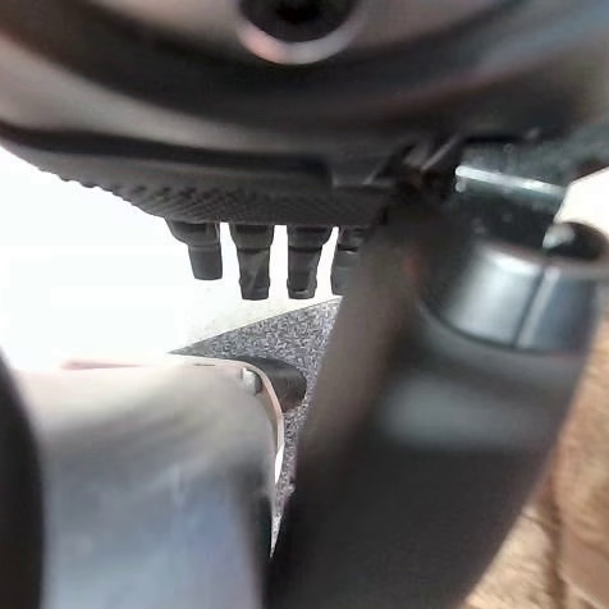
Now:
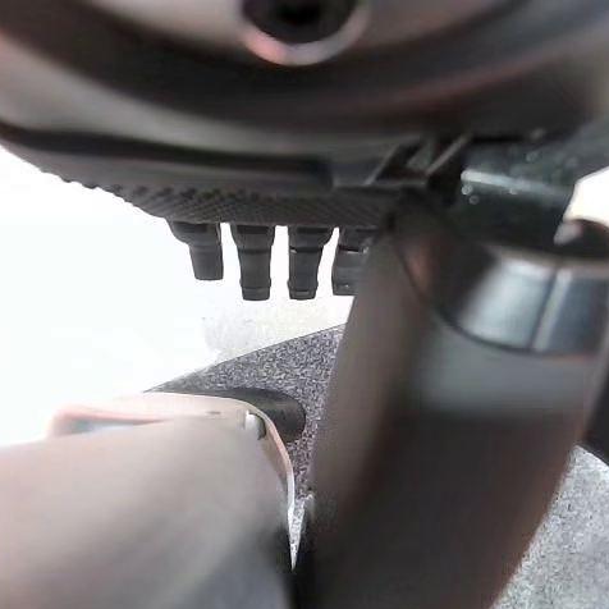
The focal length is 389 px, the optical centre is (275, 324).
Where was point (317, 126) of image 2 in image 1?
on the gripper
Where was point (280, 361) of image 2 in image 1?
[282, 331]
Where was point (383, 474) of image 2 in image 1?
on the gripper
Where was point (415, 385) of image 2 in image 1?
on the gripper
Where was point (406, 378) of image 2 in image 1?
on the gripper
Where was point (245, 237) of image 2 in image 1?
on the gripper
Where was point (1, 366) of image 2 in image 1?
[7, 333]
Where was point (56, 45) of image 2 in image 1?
on the gripper
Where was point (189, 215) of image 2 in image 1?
on the gripper
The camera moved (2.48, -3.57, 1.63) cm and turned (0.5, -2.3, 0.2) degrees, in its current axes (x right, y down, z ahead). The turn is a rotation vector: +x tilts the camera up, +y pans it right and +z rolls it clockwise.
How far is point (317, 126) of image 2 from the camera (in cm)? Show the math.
Same point in image 1: it moves with the camera, so can't triangulate
Depth ~ 5.7 cm
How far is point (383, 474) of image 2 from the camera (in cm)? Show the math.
Same point in image 1: it moves with the camera, so can't triangulate
Depth ~ 7.5 cm
